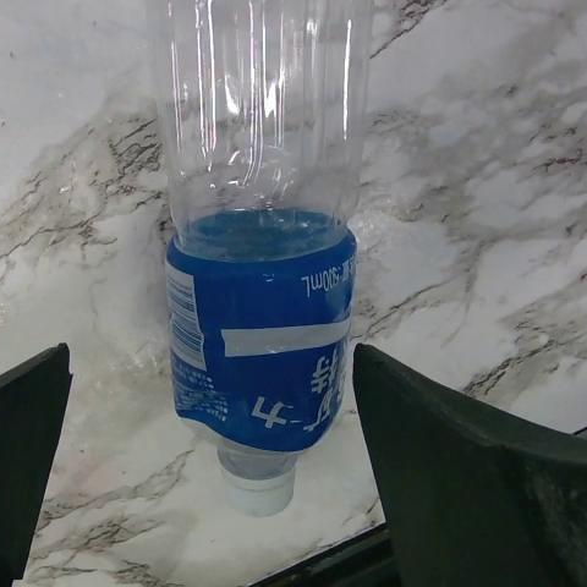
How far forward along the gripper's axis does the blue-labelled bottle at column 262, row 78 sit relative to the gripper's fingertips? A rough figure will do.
Approx. 0.09 meters.

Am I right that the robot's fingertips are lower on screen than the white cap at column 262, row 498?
No.

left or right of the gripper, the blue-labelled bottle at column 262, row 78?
Right.

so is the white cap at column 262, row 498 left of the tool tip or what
No.

